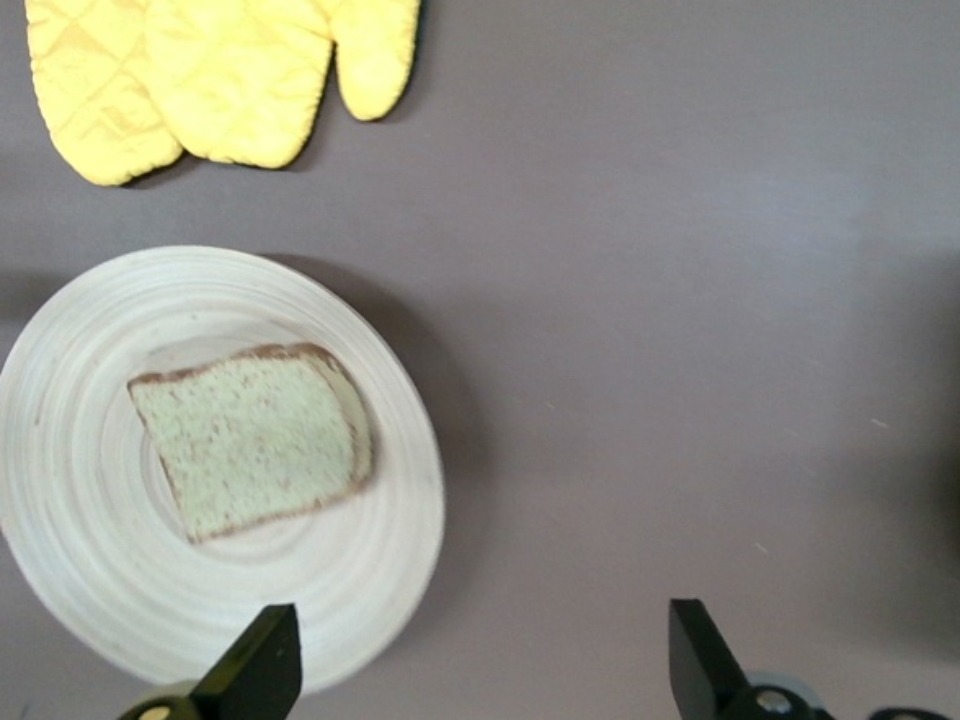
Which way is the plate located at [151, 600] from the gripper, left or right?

left

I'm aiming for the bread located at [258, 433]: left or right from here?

left

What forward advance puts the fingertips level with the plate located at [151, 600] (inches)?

10.4

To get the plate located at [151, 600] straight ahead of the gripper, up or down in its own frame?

down

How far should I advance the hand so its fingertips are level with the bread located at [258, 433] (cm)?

23.5

